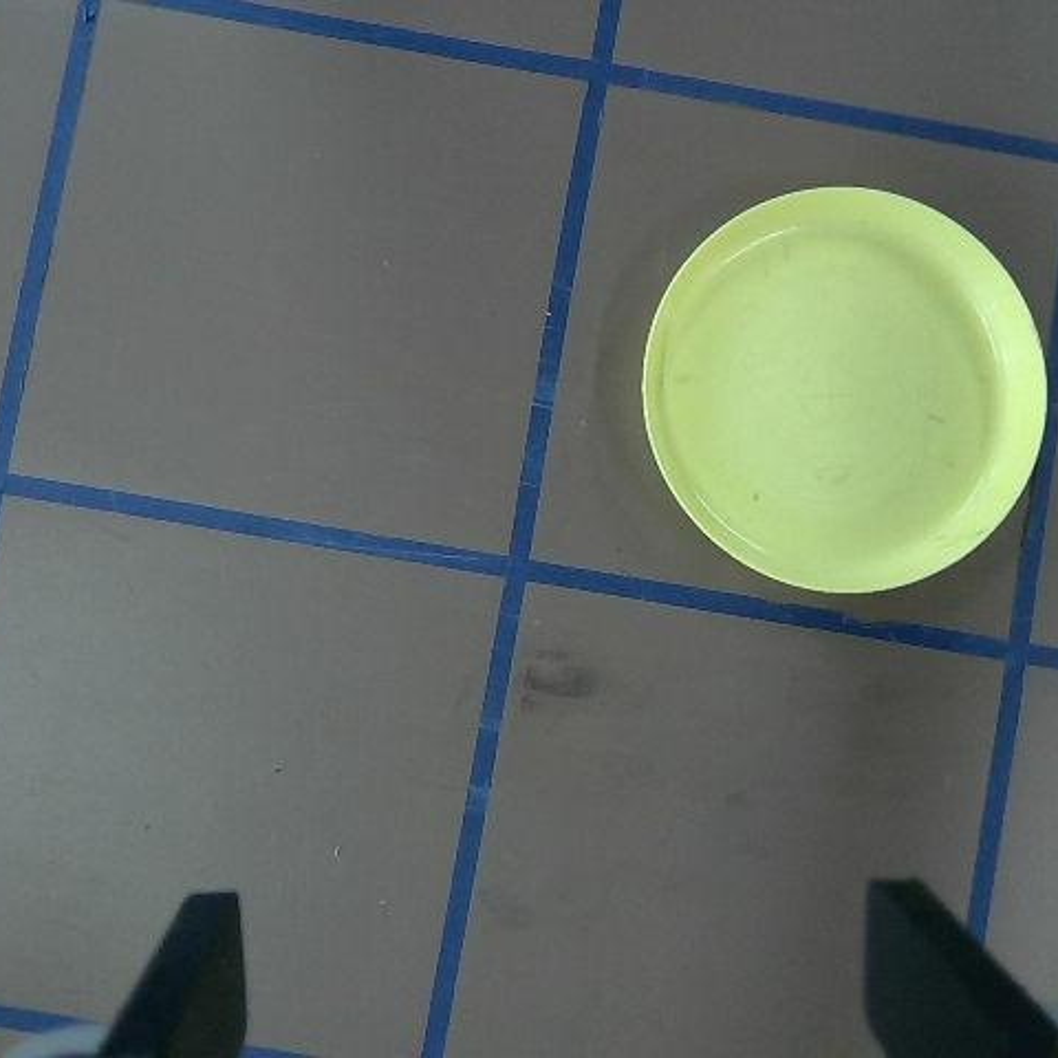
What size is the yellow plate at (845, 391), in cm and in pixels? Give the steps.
True size ≈ 18.4 cm
Edge pixels: (701, 246), (988, 533)
Apparent size = √((988 - 701)² + (533 - 246)²) = 406 px
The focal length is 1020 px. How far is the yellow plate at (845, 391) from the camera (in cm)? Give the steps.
Depth = focal length · true size / apparent size = 1020 · 18.4 / 406 = 46.2 cm
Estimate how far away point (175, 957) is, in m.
0.12
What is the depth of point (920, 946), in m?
0.13
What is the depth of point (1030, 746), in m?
0.47
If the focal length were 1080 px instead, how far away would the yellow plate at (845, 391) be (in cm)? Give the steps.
Depth = focal length · true size / apparent size = 1080 · 18.4 / 406 = 48.9 cm
